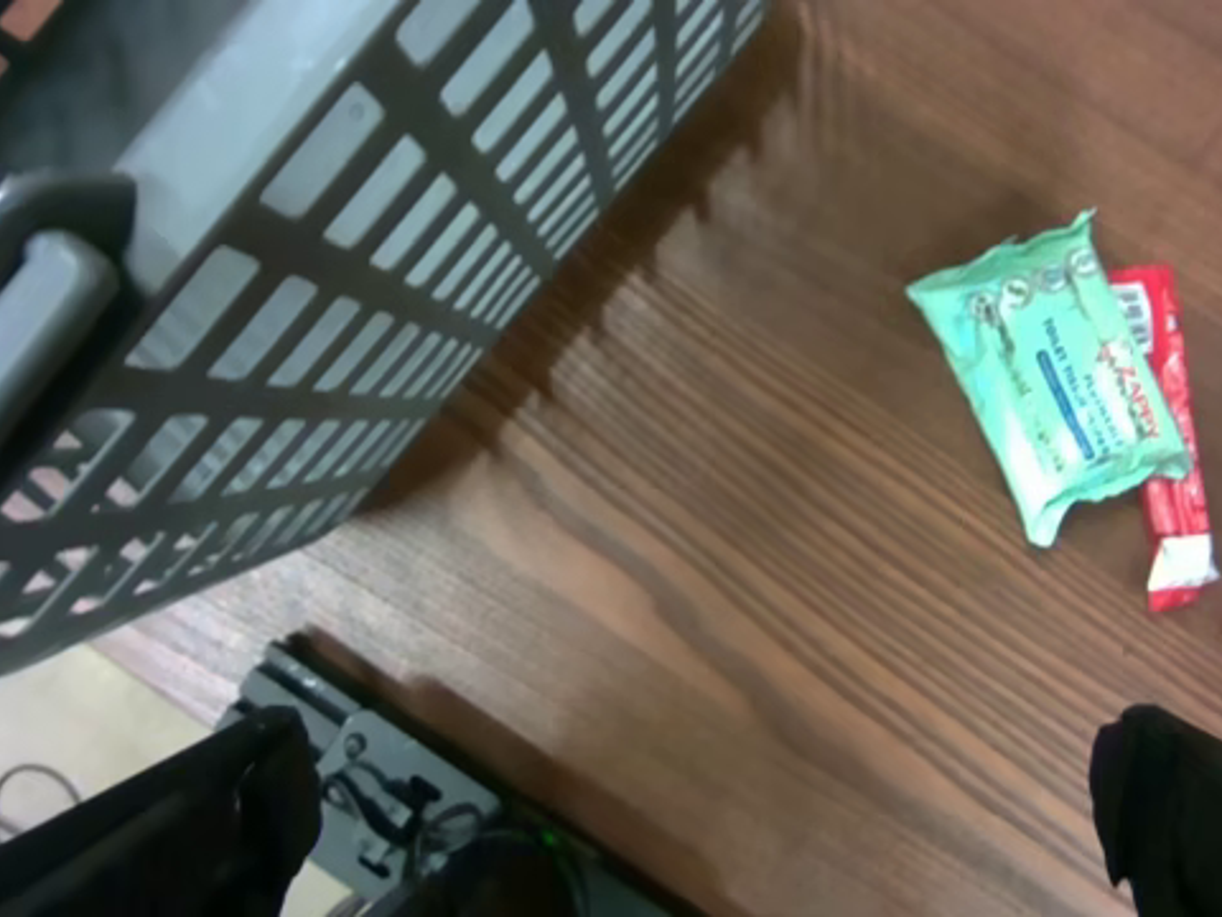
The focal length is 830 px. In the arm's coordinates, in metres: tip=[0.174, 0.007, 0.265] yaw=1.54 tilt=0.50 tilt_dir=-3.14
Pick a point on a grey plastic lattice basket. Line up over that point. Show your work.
Grey plastic lattice basket: pixel (182, 393)
Going straight down, the gripper lands at: (725, 560)
Error right in the picture ≈ -0.105 m
Error up in the picture ≈ 0.048 m
Picture right, in the arm's axes = (cos(yaw), sin(yaw)) = (cos(1.54), sin(1.54)) = (0.031, 1.000)
Picture up, in the arm's axes = (-sin(yaw), cos(yaw)) = (-1.000, 0.031)
Move = error right × picture right + error up × picture up = -0.105 × (0.031, 1.000) + 0.048 × (-1.000, 0.031) = (-0.051, -0.104) m
Target = tip + move = (0.174, 0.007) + (-0.051, -0.104) = (0.123, -0.097) m
Length of the move = √((-0.051)² + (-0.104)²) = 0.116 m
Lined up before moving (within 0.02 m)? 0.116 ≥ 0.02, so no
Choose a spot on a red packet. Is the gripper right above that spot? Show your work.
Red packet: pixel (1141, 284)
Going straight down, the gripper lands at: (725, 560)
Error right in the picture ≈ 0.185 m
Error up in the picture ≈ 0.126 m
Picture right, in the arm's axes = (cos(yaw), sin(yaw)) = (cos(1.54), sin(1.54)) = (0.031, 1.000)
Picture up, in the arm's axes = (-sin(yaw), cos(yaw)) = (-1.000, 0.031)
Move = error right × picture right + error up × picture up = 0.185 × (0.031, 1.000) + 0.126 × (-1.000, 0.031) = (-0.120, 0.189) m
Target = tip + move = (0.174, 0.007) + (-0.120, 0.189) = (0.054, 0.196) m
Length of the move = √((-0.120)² + 0.189²) = 0.224 m
Lined up (within 0.02 m)? 0.224 ≥ 0.02, so no
